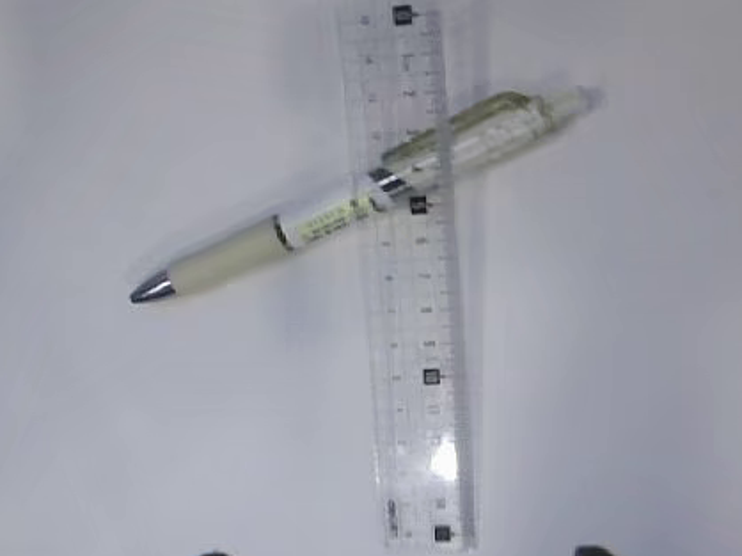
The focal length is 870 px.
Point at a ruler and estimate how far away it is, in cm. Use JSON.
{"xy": [391, 48], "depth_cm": 24.8}
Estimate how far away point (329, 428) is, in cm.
27.6
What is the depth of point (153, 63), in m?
0.272
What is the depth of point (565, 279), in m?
0.256
